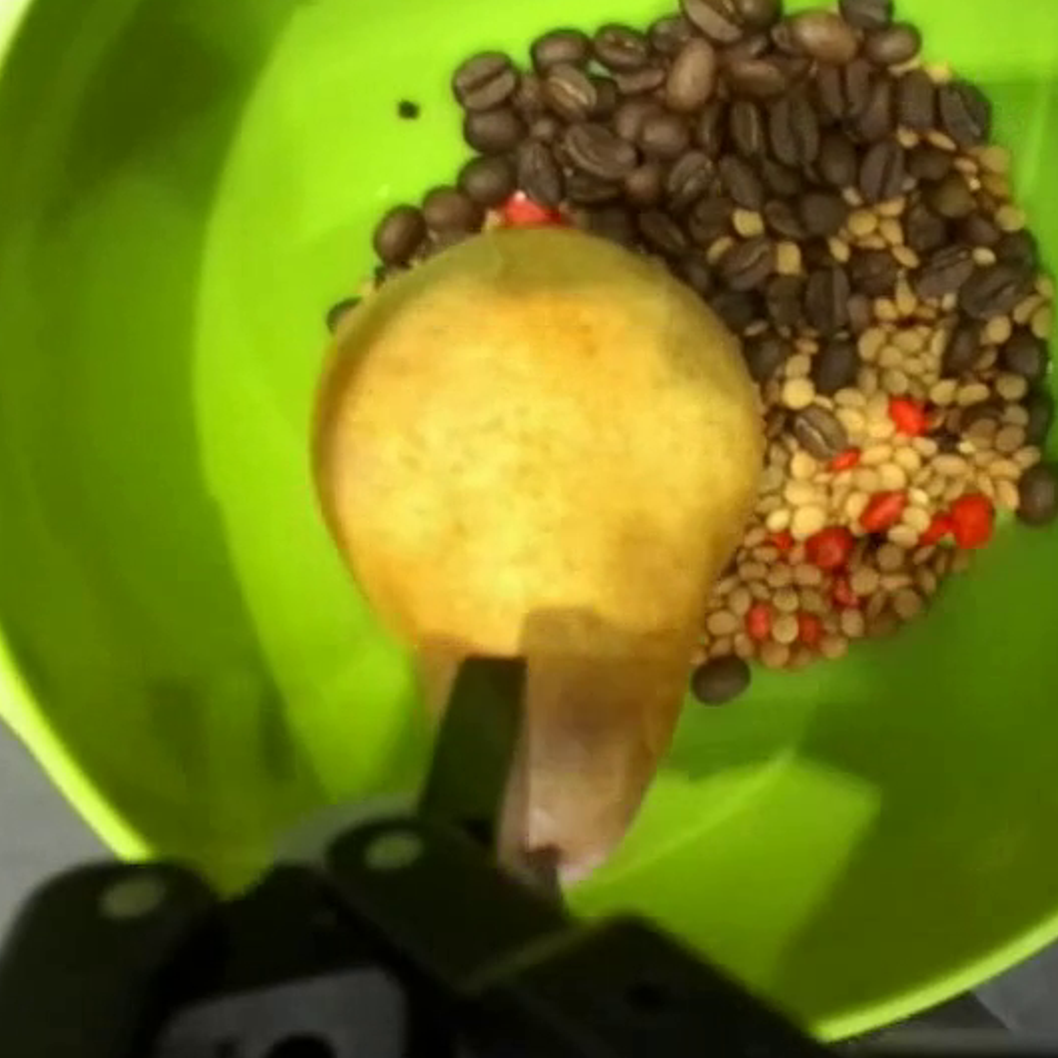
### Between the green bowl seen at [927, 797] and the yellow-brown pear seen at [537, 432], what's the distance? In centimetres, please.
Around 9.1 cm, point to point.

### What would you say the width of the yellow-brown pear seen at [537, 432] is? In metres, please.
About 0.059 m.

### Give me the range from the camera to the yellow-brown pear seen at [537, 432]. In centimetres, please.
Depth: 18.8 cm.

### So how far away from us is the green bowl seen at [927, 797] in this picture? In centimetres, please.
Depth: 23.2 cm.

